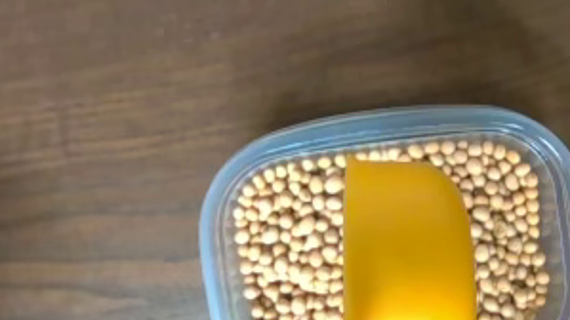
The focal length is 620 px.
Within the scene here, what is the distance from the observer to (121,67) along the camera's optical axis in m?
0.340

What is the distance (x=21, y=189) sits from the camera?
1.134ft

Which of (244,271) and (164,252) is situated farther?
(164,252)

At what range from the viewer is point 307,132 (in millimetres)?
255

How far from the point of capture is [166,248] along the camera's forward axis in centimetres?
33.7

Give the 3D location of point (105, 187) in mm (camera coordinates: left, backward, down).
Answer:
(95, -340, 15)

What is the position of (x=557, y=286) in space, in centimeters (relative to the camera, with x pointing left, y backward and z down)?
(-11.9, -25.6, 5.5)

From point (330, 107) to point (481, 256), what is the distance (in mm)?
112

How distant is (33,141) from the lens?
0.345 metres

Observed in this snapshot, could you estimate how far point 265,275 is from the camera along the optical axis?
272mm

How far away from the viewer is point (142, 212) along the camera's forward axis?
1.110 feet

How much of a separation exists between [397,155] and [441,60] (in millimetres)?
75

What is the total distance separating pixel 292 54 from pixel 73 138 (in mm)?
125

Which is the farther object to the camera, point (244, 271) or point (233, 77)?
point (233, 77)

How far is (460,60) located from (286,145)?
12.1 centimetres

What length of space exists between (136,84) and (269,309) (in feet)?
0.471

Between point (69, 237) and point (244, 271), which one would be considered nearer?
point (244, 271)

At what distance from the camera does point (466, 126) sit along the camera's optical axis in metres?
0.251

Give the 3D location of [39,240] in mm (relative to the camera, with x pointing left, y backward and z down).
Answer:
(132, -345, 44)

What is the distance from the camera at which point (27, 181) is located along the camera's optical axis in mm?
345

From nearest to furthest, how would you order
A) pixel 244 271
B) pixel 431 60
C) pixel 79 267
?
pixel 244 271 → pixel 431 60 → pixel 79 267

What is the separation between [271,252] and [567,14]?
196mm

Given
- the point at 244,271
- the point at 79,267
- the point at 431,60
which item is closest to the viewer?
the point at 244,271
